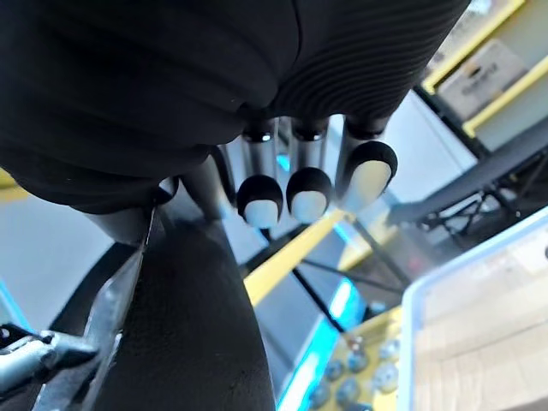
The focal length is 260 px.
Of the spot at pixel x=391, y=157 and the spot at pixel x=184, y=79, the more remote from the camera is the spot at pixel x=391, y=157.
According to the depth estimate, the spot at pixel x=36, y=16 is 0.038 m from the camera.
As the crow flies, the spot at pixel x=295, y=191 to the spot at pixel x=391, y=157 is 0.039 m.
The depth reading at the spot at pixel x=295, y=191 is 0.114 m.
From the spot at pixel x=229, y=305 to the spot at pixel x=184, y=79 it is 0.076 m.
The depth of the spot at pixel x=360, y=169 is 0.099 m.
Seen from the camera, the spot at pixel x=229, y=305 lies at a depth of 0.096 m.
